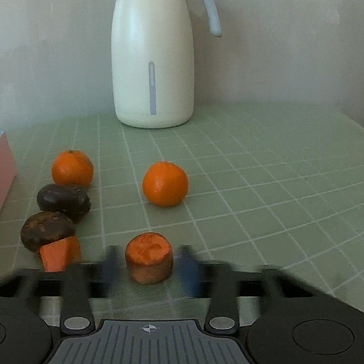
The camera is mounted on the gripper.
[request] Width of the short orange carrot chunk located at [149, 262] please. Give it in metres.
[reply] 0.028
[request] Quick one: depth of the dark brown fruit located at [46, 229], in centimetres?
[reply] 15.9
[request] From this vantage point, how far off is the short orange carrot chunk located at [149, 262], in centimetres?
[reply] 14.1
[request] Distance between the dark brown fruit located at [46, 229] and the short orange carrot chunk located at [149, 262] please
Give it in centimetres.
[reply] 7.4
